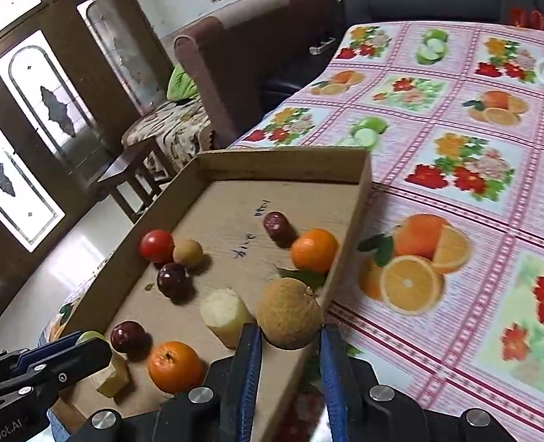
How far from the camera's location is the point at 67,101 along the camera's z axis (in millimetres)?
2421

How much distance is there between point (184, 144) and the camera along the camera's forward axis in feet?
5.990

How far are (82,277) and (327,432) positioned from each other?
2.384 m

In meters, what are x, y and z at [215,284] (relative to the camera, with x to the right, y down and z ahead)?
(-0.047, 0.052, 0.260)

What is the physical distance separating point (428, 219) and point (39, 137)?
10.322ft

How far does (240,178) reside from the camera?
364 millimetres

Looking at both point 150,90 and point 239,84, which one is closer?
point 239,84

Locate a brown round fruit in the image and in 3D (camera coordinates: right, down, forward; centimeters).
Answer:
(290,314), at (0.6, 3.2, 10.9)

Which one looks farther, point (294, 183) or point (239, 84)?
point (239, 84)

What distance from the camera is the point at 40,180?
2420 mm

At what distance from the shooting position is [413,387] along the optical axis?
153mm

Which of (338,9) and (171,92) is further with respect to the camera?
(171,92)

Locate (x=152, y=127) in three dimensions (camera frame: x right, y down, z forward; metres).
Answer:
(-0.896, -0.707, 2.243)

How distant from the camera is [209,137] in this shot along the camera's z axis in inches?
63.21

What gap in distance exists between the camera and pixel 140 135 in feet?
7.442

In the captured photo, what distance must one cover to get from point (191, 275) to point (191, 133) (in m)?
1.604

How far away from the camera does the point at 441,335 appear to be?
0.168 meters

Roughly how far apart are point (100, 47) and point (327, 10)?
222.4 cm
